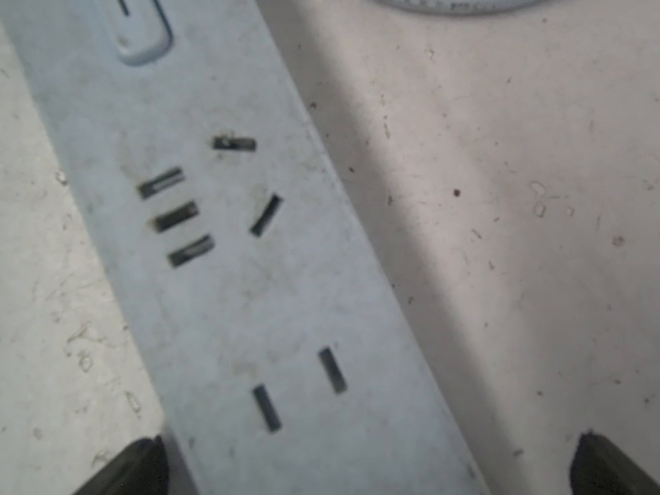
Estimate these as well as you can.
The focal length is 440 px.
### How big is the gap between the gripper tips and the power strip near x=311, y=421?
28 mm

